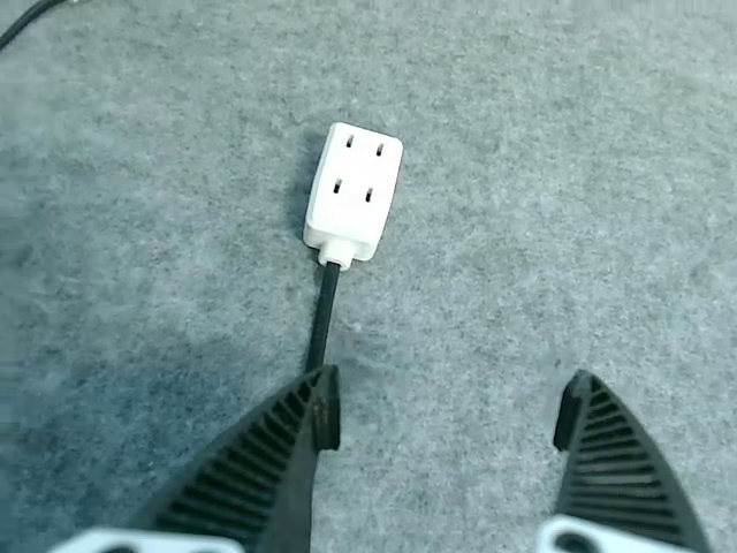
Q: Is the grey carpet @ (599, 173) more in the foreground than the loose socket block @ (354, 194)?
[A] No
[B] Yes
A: [A] No
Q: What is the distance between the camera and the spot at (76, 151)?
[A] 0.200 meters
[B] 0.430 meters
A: [A] 0.200 meters
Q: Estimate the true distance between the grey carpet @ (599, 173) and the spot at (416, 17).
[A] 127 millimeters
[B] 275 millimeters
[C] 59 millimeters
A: [A] 127 millimeters
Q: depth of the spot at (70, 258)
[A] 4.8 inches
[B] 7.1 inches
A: [B] 7.1 inches
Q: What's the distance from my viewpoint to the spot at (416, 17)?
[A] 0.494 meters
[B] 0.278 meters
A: [B] 0.278 meters
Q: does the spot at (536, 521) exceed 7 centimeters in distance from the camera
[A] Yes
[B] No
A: [A] Yes
